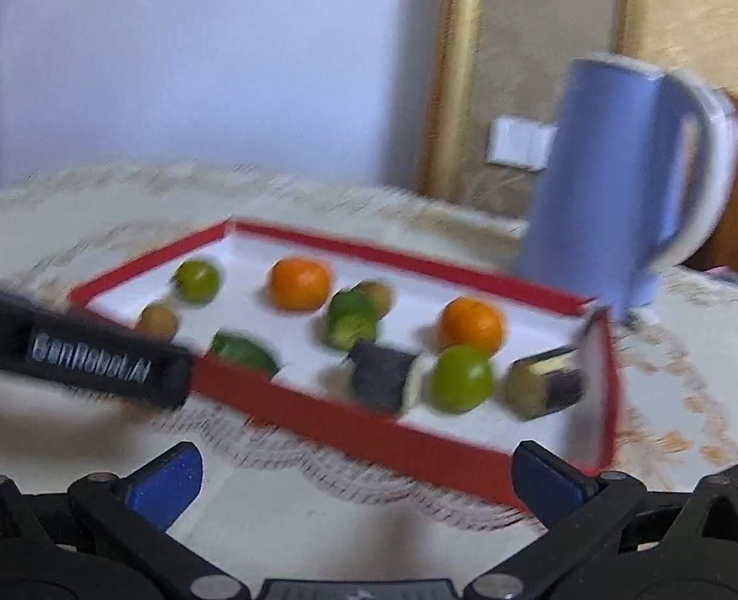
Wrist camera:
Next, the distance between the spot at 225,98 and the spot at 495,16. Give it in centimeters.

61.0 cm

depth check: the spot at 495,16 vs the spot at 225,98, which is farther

The spot at 225,98

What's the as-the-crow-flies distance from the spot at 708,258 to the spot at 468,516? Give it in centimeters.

98.0 cm

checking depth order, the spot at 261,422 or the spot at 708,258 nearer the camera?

The spot at 261,422

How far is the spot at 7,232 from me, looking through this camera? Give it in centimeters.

44.8 cm

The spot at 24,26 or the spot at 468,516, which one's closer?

The spot at 468,516

